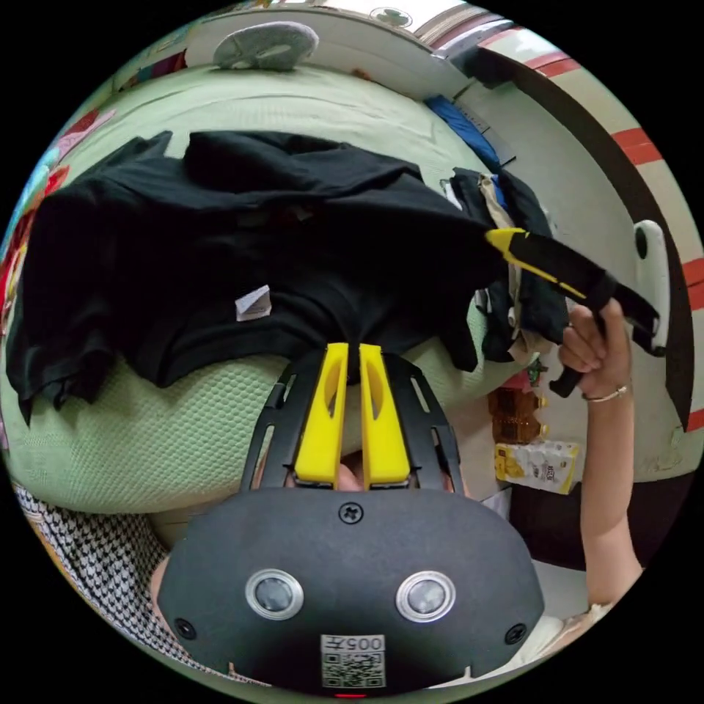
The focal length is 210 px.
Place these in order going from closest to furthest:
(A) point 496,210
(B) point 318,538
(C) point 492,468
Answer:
(B) point 318,538, (A) point 496,210, (C) point 492,468

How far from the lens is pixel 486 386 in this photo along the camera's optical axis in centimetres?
36.9

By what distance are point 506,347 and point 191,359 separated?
1.436 feet

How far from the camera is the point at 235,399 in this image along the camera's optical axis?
6.60 inches

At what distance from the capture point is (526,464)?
0.926 meters

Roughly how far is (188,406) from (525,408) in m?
1.439

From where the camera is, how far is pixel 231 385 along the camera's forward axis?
166mm

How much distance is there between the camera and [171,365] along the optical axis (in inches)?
5.46

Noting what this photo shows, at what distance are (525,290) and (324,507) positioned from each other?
355 millimetres

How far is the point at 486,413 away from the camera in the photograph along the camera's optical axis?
1.138 metres

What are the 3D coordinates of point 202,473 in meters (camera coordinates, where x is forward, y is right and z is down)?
(0.149, -0.149, 0.114)

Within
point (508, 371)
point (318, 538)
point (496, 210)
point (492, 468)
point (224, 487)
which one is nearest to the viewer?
point (318, 538)

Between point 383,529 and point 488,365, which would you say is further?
point 488,365

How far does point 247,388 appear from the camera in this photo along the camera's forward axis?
17.2 centimetres

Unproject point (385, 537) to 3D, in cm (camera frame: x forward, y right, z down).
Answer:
(4.2, 0.8, 4.8)

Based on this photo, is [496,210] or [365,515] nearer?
[365,515]

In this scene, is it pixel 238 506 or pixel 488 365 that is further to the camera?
pixel 488 365

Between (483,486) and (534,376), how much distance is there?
826 millimetres

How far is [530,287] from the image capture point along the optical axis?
0.229 meters

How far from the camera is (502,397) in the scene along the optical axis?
1078 millimetres

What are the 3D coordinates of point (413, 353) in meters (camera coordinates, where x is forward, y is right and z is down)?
(0.251, 0.074, -0.005)

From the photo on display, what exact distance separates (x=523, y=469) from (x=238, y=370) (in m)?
1.606

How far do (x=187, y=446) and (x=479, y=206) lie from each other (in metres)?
0.576
